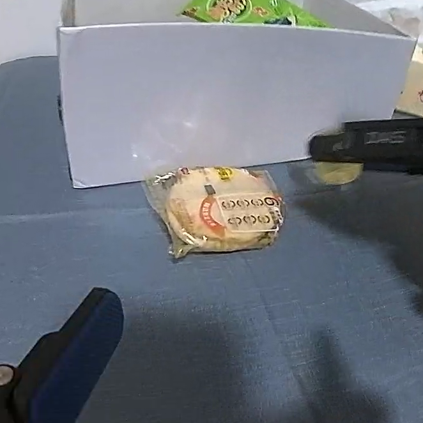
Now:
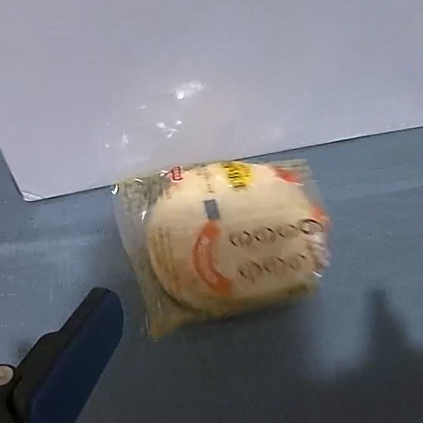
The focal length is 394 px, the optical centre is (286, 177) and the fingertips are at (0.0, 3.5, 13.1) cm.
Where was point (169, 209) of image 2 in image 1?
[182, 189]
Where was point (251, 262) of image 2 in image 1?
[235, 217]
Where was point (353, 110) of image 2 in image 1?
[299, 139]
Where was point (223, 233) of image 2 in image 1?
[217, 201]
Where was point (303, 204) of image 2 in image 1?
[266, 190]
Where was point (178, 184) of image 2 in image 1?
[187, 177]
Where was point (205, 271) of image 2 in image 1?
[207, 220]
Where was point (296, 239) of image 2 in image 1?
[262, 207]
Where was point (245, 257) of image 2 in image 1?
[231, 214]
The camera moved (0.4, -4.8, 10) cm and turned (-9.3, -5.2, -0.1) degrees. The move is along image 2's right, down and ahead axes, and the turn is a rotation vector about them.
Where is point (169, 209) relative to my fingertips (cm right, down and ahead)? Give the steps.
Same point in image 1: (182, 189)
Lens distortion: small
Corrected for the turn = (182, 189) rotated by (9.3, 5.2, 0.1) degrees = (219, 125)
Disparity in y = 125 - 209 = -84 px
Pixels from centre = 125 - 177 = -52 px
Depth = (focal length × move down - pixels from centre × move ahead) / disparity = (394 × (-4.8) - (-52) × 10) / (-84) = (-1891.2 - (-520)) / (-84) = -1371.2 / (-84) = 16.3 cm
Right of the camera ≈ -5.0 cm
Down from the camera ≈ 1.4 cm
Offset = (right, down, depth) - fingertips = (-5.0, 1.4, 16.3) - (0.0, 3.5, 13.1) = (-5.0, -2.1, 3.2) cm
If I closed now, would that point be between the fingertips? no
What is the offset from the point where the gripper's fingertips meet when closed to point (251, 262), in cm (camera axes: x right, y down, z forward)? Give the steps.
Same point in image 1: (235, 217)
Lens distortion: small
Corrected for the turn = (235, 217) rotated by (9.3, 5.2, 0.1) degrees = (271, 153)
Disparity in y = 153 - 262 = -109 px
Pixels from centre = 153 - 177 = -24 px
Depth = (focal length × move down - pixels from centre × move ahead) / disparity = (394 × (-4.8) - (-24) × 10) / (-109) = (-1891.2 - (-240)) / (-109) = -1651.2 / (-109) = 15.1 cm
Right of the camera ≈ -1.4 cm
Down from the camera ≈ 3.4 cm
Offset = (right, down, depth) - fingertips = (-1.4, 3.4, 15.1) - (0.0, 3.5, 13.1) = (-1.4, -0.1, 2.0) cm
If I closed now, would that point be between the fingertips? no
